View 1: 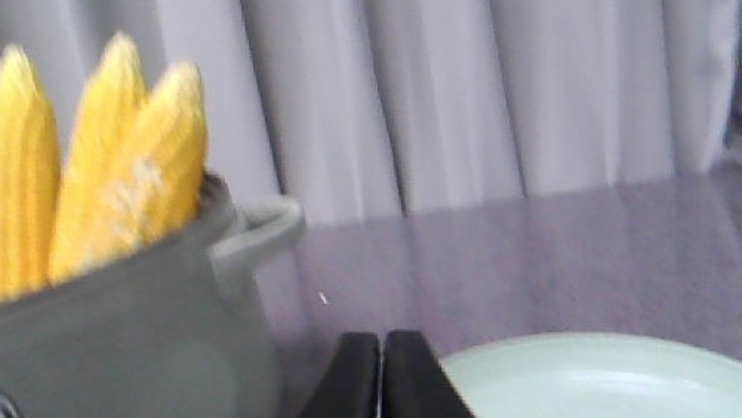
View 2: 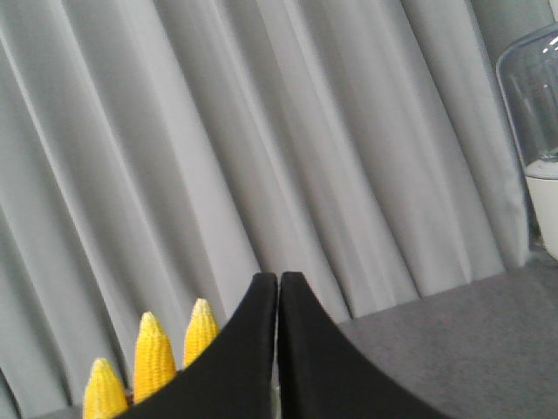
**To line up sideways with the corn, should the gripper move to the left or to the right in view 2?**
left

